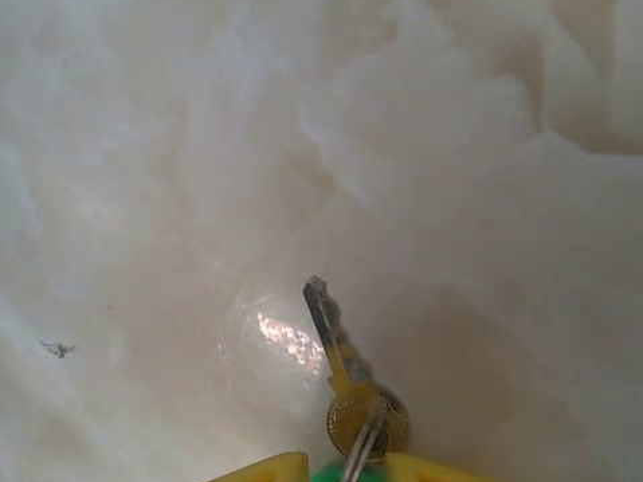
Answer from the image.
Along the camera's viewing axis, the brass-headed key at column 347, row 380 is 3.7 inches out.
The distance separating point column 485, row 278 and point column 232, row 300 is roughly 1.9 inches.
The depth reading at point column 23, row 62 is 4.4 inches.
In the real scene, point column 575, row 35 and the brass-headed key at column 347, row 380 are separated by 2.6 inches, point to point.
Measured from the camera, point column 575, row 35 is 3.0 inches away.
